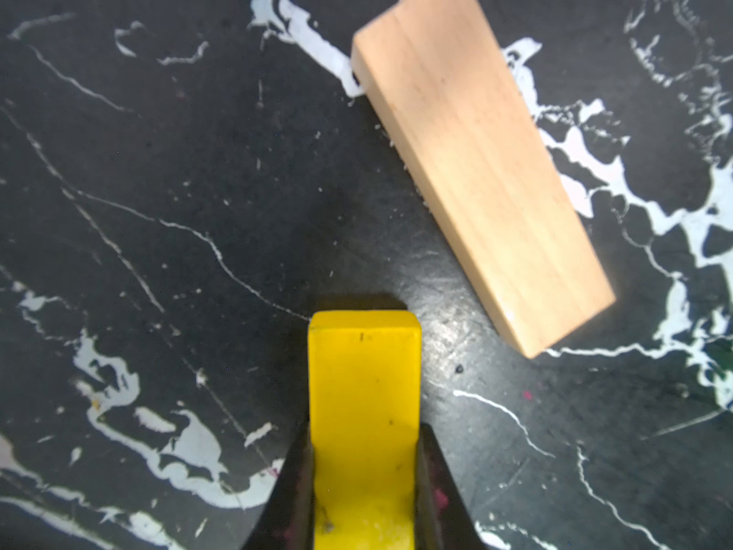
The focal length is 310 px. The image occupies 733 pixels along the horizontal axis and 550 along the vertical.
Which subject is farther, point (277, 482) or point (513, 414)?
point (513, 414)

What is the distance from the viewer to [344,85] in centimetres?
8.3

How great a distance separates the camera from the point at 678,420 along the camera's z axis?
109mm

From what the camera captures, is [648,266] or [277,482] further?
[648,266]

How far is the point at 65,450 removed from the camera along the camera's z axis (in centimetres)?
9.5

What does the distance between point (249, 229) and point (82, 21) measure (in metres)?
0.061

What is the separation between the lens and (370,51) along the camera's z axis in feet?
0.227

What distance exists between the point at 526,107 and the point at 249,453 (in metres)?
0.121

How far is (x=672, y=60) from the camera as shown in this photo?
8.8 cm

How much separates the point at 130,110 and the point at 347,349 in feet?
0.266

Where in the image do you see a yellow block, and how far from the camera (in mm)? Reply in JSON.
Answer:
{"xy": [365, 404], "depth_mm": 81}

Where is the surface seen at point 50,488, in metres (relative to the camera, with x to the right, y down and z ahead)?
(-0.096, 0.061, 0.097)

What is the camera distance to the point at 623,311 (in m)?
0.101

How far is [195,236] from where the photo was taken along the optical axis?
0.286 feet

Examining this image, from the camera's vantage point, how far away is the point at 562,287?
0.082 meters

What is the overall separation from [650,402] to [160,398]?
0.162m

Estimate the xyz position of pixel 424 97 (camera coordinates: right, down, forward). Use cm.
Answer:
(1.4, -4.0, 7.2)
